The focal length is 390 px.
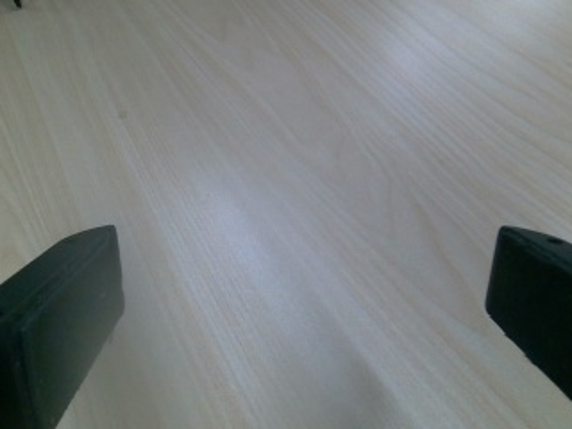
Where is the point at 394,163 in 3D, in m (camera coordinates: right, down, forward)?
(0.059, -0.028, 0.215)

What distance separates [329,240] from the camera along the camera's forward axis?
0.189 m

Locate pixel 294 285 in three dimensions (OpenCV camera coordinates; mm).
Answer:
(3, 32, 176)

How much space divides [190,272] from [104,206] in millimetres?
61

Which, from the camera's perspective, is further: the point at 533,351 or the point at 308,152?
the point at 308,152

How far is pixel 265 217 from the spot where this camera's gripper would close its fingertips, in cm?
8.3

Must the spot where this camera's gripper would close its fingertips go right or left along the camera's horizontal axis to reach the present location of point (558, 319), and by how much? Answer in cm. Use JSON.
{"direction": "right", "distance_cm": 4.7}

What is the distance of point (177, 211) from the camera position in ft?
0.641

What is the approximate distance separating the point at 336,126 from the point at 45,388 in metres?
0.198

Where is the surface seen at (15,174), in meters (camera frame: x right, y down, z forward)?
(-0.149, -0.022, 0.206)

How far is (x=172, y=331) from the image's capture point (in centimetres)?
16.3

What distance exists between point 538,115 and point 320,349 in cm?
19.4

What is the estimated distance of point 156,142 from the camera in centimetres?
22.0

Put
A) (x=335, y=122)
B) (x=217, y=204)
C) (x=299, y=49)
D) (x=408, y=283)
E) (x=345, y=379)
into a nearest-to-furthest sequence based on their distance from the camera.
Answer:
(x=345, y=379) < (x=408, y=283) < (x=217, y=204) < (x=335, y=122) < (x=299, y=49)

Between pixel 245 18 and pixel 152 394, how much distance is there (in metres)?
0.256

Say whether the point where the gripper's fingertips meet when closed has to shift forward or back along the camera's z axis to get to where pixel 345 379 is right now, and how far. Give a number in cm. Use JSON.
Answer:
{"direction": "forward", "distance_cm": 4.3}

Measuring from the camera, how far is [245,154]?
0.216 meters

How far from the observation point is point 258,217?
0.638ft

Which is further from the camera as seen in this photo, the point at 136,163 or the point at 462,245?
the point at 136,163

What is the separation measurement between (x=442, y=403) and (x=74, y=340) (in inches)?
5.43

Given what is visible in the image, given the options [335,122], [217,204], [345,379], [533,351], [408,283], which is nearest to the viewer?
[533,351]

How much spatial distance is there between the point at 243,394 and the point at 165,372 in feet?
0.108

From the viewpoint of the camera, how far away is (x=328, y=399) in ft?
0.497

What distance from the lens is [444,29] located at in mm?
281

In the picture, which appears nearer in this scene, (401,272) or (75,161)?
(401,272)

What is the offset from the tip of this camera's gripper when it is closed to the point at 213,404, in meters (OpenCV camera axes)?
(-0.032, 0.067, 0.036)

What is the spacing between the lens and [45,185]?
7.98 inches
